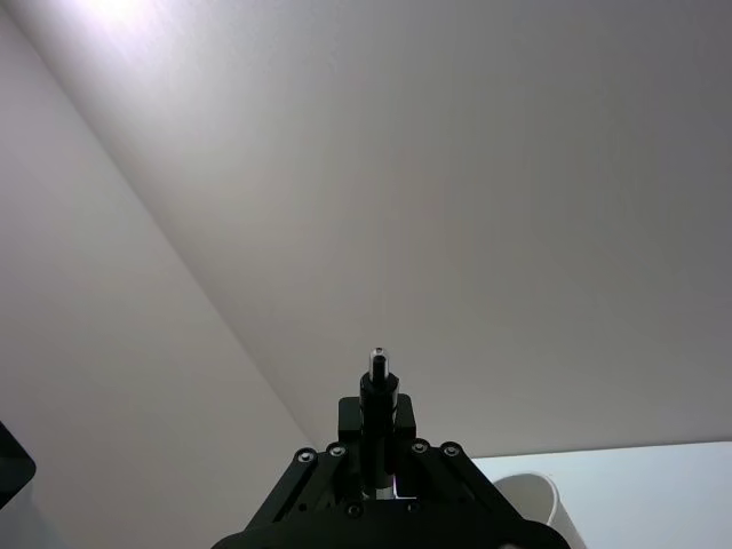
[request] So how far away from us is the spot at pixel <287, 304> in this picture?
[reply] From where the picture was taken, the spot at pixel <287, 304> is about 75.6 cm away.
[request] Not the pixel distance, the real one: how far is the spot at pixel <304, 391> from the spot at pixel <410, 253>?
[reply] Measured point to point, the spot at pixel <304, 391> and the spot at pixel <410, 253> are 47.7 cm apart.
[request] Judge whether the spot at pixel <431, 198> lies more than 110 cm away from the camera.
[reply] no
